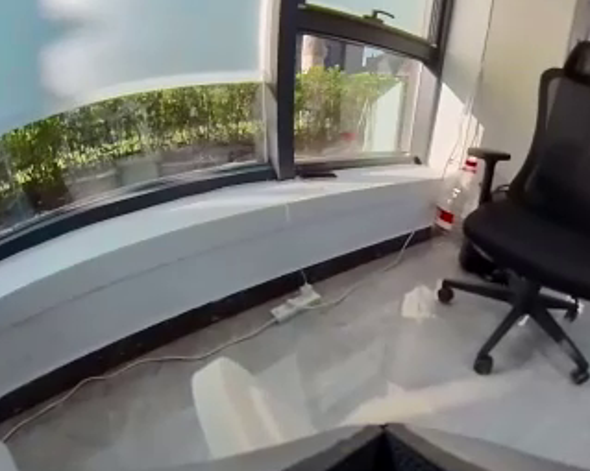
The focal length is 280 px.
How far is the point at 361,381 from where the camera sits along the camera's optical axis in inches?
28.31

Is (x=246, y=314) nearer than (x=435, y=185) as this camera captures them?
Yes

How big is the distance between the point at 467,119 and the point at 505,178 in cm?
37.3

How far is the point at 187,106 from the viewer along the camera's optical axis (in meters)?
1.06

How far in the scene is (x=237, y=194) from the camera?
1.07m

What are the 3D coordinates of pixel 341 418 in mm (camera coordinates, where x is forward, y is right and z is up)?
(626, 95, -473)

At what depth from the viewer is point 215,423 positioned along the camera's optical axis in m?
0.66

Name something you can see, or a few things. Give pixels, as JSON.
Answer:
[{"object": "window", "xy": [163, 48]}]

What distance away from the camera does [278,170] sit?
1.19m

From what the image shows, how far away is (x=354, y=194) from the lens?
3.597 ft

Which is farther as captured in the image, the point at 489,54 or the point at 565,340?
the point at 489,54

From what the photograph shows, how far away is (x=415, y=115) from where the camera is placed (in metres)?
1.50

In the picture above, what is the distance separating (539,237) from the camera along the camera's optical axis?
0.58 meters

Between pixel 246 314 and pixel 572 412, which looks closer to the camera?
pixel 572 412

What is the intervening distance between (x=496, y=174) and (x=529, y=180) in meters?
0.39

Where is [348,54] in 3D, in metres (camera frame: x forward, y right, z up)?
(1.221, 0.198, 0.854)

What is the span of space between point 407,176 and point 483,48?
0.76 m

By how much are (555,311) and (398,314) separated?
75.5 cm
